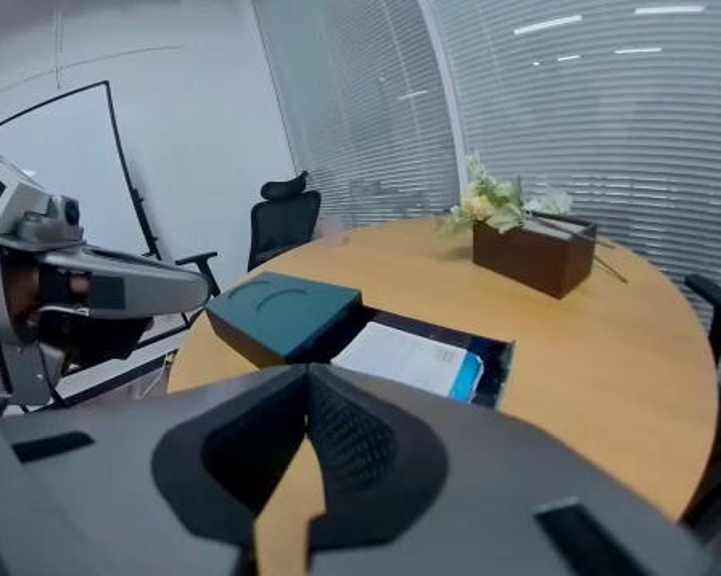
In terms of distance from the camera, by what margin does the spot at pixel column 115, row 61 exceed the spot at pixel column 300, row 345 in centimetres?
31.5

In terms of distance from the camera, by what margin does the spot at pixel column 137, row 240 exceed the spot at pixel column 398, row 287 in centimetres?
33.9

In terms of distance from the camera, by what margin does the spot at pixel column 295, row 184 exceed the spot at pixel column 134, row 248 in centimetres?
46.9

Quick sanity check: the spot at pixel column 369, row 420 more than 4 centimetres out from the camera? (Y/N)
Y

